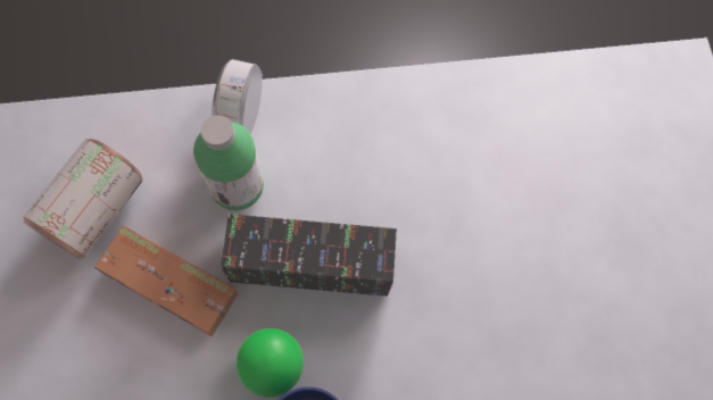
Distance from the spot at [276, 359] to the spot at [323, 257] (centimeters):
10.8
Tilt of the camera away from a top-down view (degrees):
20
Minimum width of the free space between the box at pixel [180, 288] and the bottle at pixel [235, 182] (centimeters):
7.5
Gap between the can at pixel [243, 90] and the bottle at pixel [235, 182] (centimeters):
1.0
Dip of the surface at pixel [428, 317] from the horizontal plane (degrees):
0
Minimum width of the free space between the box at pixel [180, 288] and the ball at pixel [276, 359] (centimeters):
3.8
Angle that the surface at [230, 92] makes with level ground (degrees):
17
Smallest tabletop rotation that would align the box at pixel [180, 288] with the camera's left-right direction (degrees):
29
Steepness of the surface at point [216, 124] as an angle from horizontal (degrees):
0
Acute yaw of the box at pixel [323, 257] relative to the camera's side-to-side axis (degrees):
4
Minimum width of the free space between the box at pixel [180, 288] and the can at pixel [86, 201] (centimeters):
1.2
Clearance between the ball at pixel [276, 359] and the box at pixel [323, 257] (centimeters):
5.1
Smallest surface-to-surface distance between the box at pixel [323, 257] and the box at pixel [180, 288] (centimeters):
0.6
